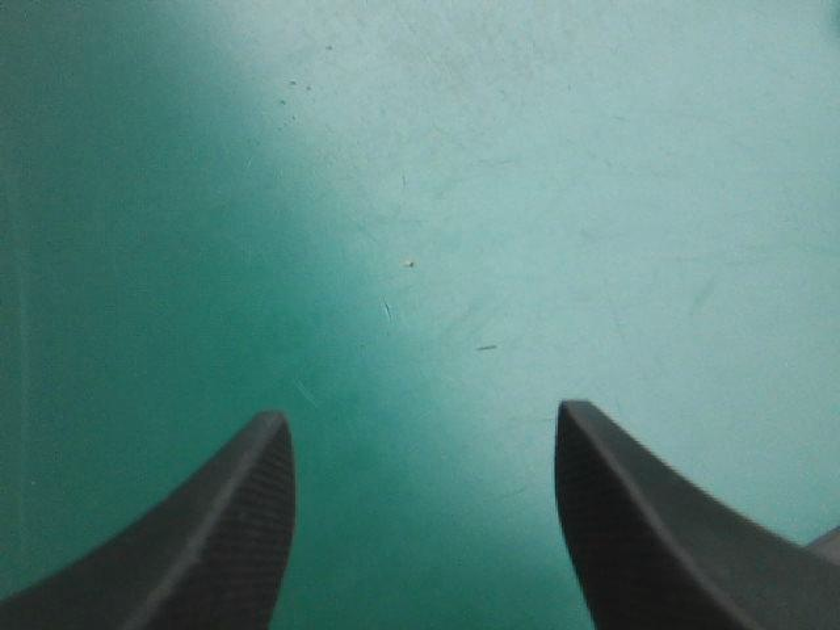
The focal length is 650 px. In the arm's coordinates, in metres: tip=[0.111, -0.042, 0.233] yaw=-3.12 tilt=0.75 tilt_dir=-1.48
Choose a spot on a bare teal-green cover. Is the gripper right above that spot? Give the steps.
Bare teal-green cover: at (525, 197)
Going straight down, the gripper lands at: (451, 506)
Gap right in the picture ≈ 0.044 m
Gap up in the picture ≈ 0.144 m
Picture right, in the arm's axes = (cos(yaw), sin(yaw)) = (cos(-3.12), sin(-3.12)) = (-1.000, -0.022)
Picture up, in the arm's axes = (-sin(yaw), cos(yaw)) = (0.022, -1.000)
Move = gap right * picture right + gap up * picture up = 0.044 * (-1.000, -0.022) + 0.144 * (0.022, -1.000) = (-0.041, -0.145) m
Goal = tip + move = (0.111, -0.042) + (-0.041, -0.145) = (0.070, -0.187) m
Distance to move = sqrt((-0.041)^2 + (-0.145)^2) = 0.151 m
Lined up (within 0.02 m)? 0.151 >= 0.02, so no
